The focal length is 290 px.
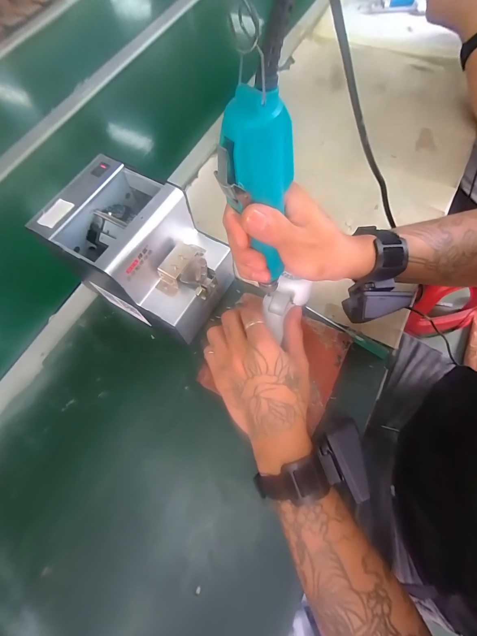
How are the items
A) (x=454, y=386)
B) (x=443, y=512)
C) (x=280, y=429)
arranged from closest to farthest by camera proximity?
(x=280, y=429), (x=443, y=512), (x=454, y=386)

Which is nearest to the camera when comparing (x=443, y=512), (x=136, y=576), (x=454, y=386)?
(x=136, y=576)

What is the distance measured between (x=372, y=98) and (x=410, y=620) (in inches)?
28.88

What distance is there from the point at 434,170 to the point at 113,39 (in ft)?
5.87

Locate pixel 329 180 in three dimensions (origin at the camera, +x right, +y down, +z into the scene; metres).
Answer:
(0.154, -0.233, 0.493)

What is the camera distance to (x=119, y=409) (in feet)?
1.21

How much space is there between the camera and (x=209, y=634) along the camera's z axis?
0.916 ft

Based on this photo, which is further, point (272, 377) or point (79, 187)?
point (79, 187)

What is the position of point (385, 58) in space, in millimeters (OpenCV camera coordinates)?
(295, -521, 583)

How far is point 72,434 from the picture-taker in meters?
0.36

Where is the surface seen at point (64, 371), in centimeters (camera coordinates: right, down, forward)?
(-23.1, 7.1, 38.5)

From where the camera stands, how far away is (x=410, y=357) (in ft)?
1.67

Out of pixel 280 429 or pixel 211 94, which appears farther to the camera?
pixel 211 94

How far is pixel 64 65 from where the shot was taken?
1.61m

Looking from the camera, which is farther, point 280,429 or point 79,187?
point 79,187

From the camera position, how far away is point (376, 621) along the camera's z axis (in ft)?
0.72

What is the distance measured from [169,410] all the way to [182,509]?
107 mm

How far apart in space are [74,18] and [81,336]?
182.9 cm

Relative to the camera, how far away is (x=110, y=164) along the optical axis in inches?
13.04

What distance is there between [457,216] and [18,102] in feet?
8.66

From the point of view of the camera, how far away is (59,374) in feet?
1.26

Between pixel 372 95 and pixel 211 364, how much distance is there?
59.6cm

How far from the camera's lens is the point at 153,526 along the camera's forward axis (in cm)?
31.4
